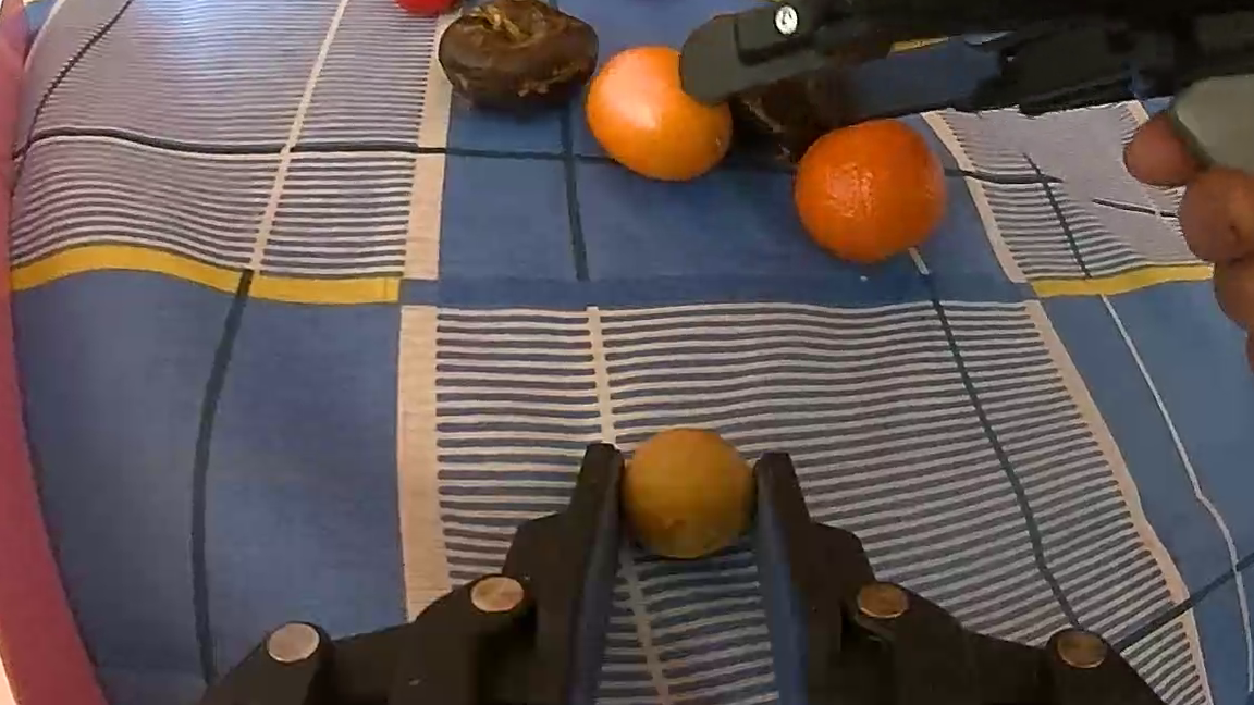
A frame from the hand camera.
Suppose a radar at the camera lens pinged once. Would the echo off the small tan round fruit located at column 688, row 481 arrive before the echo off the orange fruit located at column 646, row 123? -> Yes
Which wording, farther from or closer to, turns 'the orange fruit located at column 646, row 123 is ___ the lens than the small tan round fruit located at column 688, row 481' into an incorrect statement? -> Closer to
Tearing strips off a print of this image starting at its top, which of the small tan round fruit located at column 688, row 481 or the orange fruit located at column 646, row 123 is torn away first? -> The orange fruit
